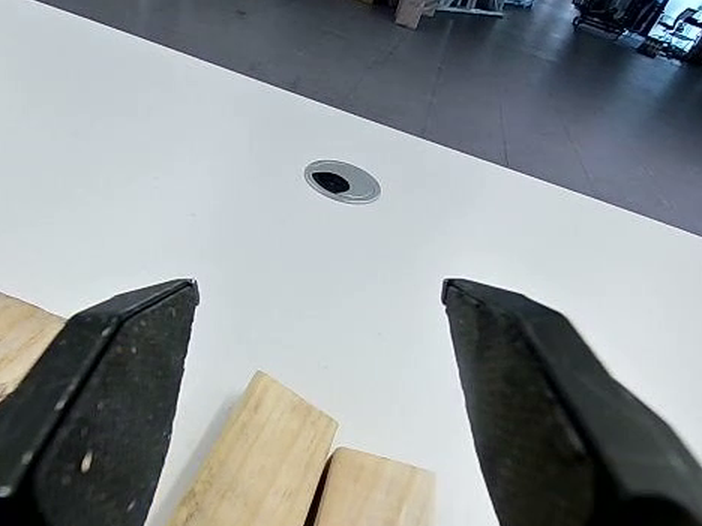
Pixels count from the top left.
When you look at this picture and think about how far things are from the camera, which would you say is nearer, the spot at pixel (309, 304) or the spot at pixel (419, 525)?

the spot at pixel (419, 525)

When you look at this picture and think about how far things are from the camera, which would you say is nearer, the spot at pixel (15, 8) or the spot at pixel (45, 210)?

the spot at pixel (45, 210)

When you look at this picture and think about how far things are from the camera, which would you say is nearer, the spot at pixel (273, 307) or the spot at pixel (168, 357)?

the spot at pixel (168, 357)

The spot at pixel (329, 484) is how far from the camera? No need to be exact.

about 14 centimetres

